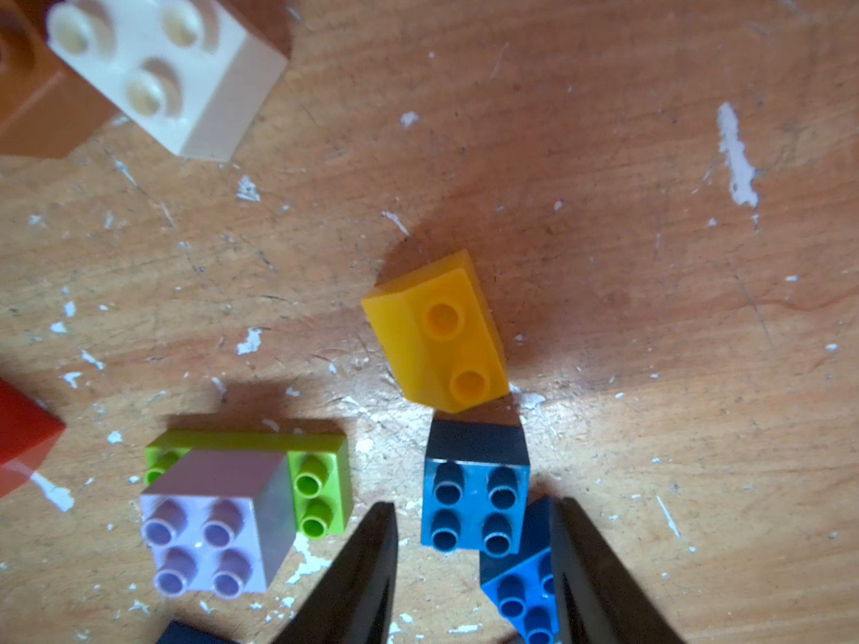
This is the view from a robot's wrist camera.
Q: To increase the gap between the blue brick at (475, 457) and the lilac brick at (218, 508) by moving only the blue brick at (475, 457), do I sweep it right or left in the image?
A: right
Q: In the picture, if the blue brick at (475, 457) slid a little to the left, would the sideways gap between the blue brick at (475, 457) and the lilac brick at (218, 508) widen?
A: no
